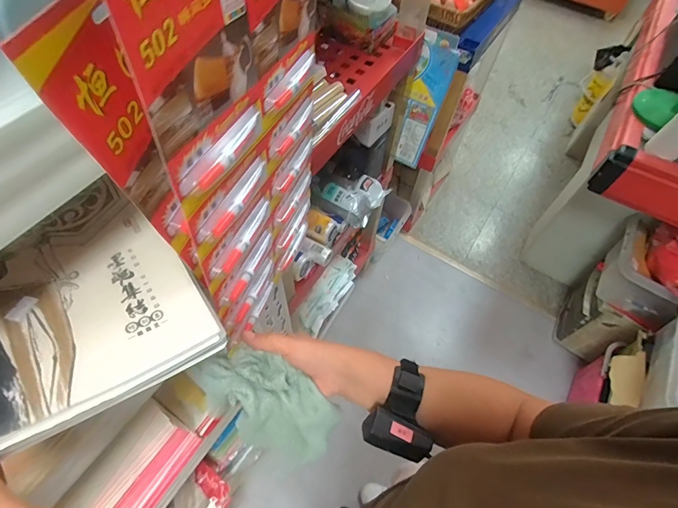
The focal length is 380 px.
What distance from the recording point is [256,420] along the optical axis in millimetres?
411

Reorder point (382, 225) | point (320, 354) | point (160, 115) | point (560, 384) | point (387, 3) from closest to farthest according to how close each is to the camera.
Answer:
point (160, 115) → point (320, 354) → point (387, 3) → point (560, 384) → point (382, 225)

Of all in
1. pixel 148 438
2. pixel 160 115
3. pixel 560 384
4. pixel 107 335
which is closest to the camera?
pixel 160 115

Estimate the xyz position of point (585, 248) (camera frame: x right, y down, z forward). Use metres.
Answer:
(0.941, -0.022, 1.431)

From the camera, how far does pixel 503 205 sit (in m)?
1.784

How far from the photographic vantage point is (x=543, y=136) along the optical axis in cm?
194.5

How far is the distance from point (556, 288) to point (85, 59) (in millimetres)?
1717

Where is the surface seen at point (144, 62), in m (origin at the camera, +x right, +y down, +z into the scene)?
(-0.101, -0.099, 0.195)

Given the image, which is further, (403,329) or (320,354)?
(403,329)

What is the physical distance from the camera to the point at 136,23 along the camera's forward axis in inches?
7.27

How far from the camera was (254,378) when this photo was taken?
428mm

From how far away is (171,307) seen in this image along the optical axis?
1.007 feet

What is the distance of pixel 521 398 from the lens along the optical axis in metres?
0.400

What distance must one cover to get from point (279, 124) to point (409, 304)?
1.249 metres

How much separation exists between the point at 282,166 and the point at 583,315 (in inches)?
50.23

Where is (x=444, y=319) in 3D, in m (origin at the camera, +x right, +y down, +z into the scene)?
(0.416, 0.261, 1.487)

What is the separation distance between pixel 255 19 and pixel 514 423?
435mm

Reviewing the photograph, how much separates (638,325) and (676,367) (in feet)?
0.912

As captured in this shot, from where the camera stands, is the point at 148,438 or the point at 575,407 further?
the point at 148,438

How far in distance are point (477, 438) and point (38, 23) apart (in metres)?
0.457

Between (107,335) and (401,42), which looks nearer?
(107,335)

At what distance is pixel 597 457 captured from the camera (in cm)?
24.4

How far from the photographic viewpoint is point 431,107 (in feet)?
2.953
